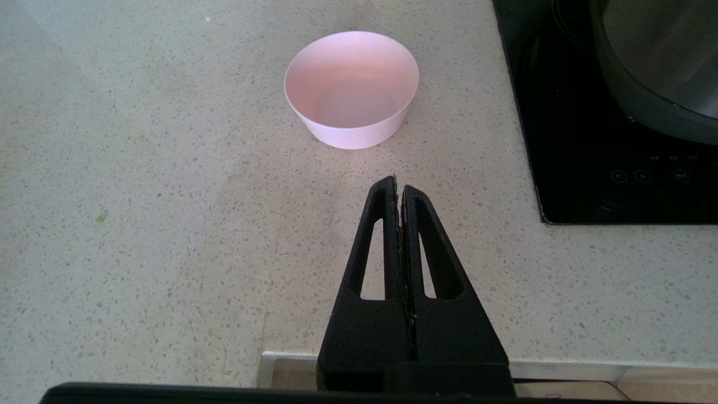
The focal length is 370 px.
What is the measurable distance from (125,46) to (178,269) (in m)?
0.309

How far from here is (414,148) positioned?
339mm

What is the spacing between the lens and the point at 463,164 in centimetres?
32.8

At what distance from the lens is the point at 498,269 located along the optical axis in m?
0.280

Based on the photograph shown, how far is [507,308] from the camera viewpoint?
0.871 ft

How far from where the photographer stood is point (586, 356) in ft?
0.813

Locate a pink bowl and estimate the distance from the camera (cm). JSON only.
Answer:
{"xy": [352, 89], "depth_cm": 36.7}

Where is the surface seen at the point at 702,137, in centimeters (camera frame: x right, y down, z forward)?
(26.4, -5.3, 27.9)

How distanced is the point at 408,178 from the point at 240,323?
18.1cm

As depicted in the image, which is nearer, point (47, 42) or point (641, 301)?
point (641, 301)

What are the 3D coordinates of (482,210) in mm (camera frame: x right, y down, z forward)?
(102, 3, 304)

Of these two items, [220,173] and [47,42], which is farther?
[47,42]

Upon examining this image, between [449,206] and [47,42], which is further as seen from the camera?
[47,42]

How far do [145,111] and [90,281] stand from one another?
18.1 centimetres

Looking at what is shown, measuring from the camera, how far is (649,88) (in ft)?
0.911

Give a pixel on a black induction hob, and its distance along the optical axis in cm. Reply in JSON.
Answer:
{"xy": [588, 139], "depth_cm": 32.6}

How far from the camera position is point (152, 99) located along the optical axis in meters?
0.386

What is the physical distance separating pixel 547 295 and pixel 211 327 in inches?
9.90

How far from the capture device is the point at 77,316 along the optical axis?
28.1cm
